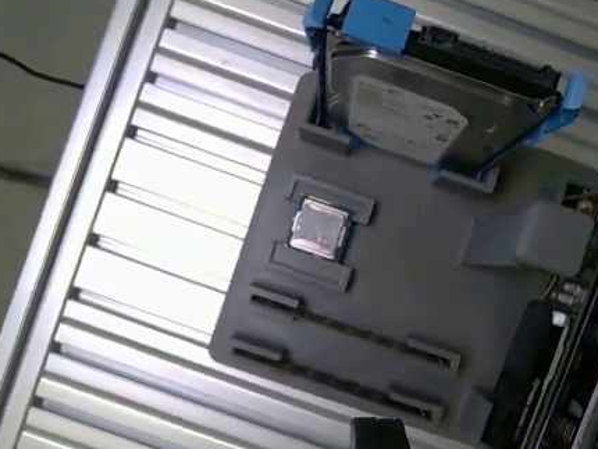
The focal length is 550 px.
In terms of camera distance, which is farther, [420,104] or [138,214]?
[138,214]

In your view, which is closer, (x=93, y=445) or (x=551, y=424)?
(x=551, y=424)

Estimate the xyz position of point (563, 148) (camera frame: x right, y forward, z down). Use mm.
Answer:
(183, 371, -53)

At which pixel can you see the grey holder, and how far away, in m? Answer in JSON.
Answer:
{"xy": [449, 291], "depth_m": 0.361}

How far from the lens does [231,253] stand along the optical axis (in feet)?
1.241

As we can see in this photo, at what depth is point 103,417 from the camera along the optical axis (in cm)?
37.7

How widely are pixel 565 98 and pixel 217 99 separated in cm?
23.9

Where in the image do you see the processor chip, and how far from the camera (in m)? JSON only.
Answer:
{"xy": [319, 228], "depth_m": 0.357}

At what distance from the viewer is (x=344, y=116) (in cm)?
32.1

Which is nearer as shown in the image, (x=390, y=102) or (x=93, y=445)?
(x=390, y=102)

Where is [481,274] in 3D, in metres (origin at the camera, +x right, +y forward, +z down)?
(0.123, 0.360, 0.034)

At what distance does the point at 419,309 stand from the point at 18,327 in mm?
271

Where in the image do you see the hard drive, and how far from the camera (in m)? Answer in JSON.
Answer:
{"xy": [429, 114], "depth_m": 0.272}

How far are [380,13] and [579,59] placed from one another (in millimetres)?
223

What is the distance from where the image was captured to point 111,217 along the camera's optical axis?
1.264 ft

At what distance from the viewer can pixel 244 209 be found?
38.1 centimetres

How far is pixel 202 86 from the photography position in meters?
0.388

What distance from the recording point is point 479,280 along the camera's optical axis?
1.182ft

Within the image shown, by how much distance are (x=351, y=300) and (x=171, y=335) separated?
12.5cm

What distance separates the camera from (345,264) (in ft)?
1.200
